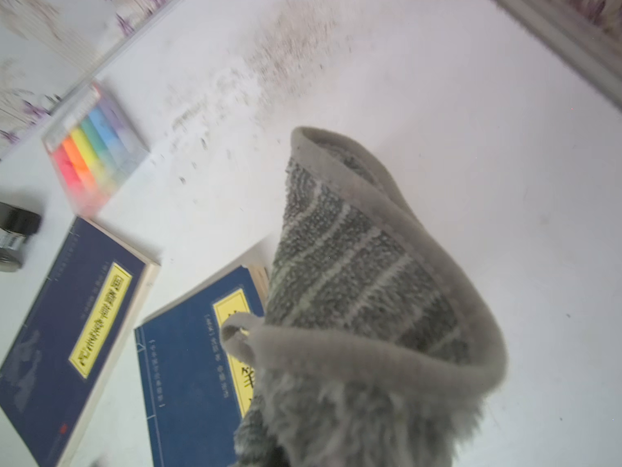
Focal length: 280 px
- depth at the point at 401,63: 23 centimeters
- depth order the point at 350,31 vs the point at 205,369 - farther: the point at 350,31
- distance camera to the point at 320,401: 6 centimeters
- the point at 61,439 or the point at 32,310 in front: the point at 61,439
- depth to the point at 263,139: 25 centimeters
